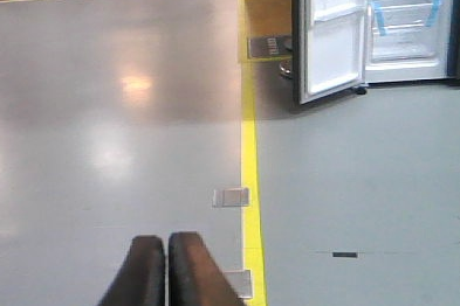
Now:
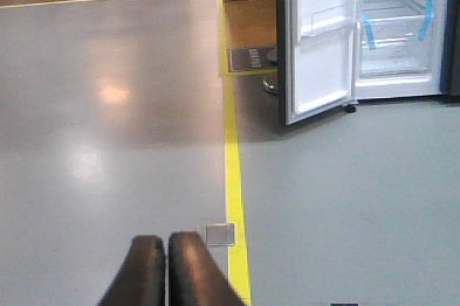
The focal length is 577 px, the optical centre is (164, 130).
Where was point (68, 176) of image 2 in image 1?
[97, 148]
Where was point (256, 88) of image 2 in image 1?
[273, 73]
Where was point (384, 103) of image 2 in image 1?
[393, 86]
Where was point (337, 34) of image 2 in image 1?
[349, 19]
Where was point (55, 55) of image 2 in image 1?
[82, 43]
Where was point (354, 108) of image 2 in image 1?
[364, 90]
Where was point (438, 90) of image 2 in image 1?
[445, 74]
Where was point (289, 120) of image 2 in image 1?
[302, 100]
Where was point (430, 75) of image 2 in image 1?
[437, 60]
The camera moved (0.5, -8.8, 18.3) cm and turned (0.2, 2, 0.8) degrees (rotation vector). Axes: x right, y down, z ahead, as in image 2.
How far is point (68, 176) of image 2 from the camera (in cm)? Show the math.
In image 1: (97, 148)
Lens distortion: small
Without the rotation = (97, 148) rotated by (-0.2, -2, -0.8) degrees = (77, 151)
Parallax in y = 151 - 176 = -25 px
Pixels from centre = 151 - 130 = 21 px
Depth = (focal length * move down - pixels from centre * move ahead) / parallax = (577 * (-8.8) - 21 * 18.3) / (-25) = (-5077.6 - 384.3) / (-25) = -5461.9 / (-25) = 218.5 cm
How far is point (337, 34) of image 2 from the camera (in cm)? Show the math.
In image 1: (349, 19)
Lens distortion: small
Without the rotation = (349, 19) rotated by (-0.2, -2, -0.8) degrees = (325, 20)
Parallax in y = 20 - 34 = -14 px
Pixels from centre = 20 - 130 = -110 px
Depth = (focal length * move down - pixels from centre * move ahead) / parallax = (577 * (-8.8) - (-110) * 18.3) / (-14) = (-5077.6 - (-2013)) / (-14) = -3064.6 / (-14) = 218.9 cm
